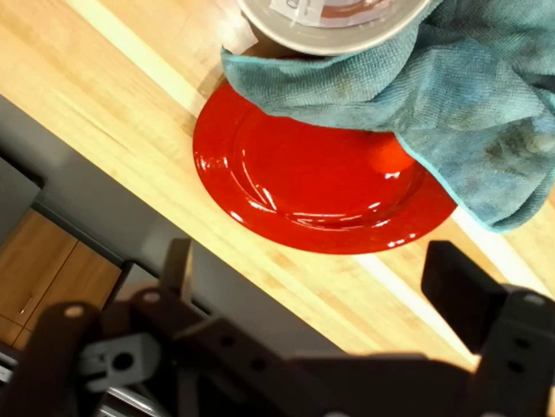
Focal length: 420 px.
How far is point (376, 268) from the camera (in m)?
0.54
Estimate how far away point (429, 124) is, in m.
0.30
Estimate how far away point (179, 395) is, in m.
0.10
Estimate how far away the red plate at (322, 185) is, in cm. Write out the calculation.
Real size: about 26.0 cm
Edge pixels: (192, 143), (442, 222)
Size in pixels = sqrt((442 - 192)^2 + (222 - 143)^2) = 262 px
Depth = focal length * real size / size in pixels = 420 * 26.0 / 262 = 41.7 cm
